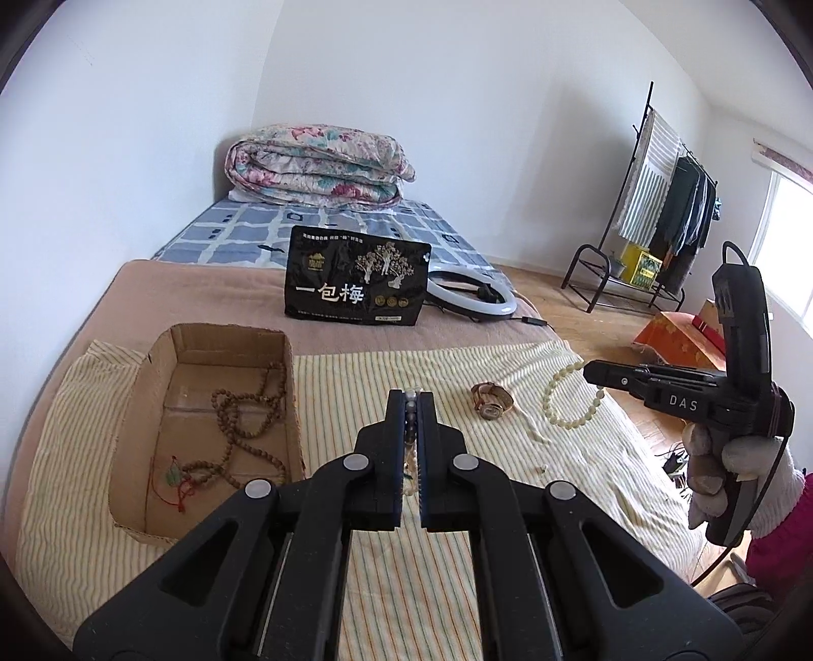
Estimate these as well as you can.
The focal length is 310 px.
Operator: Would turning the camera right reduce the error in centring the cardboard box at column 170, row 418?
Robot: no
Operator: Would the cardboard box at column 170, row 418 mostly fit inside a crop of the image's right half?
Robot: no
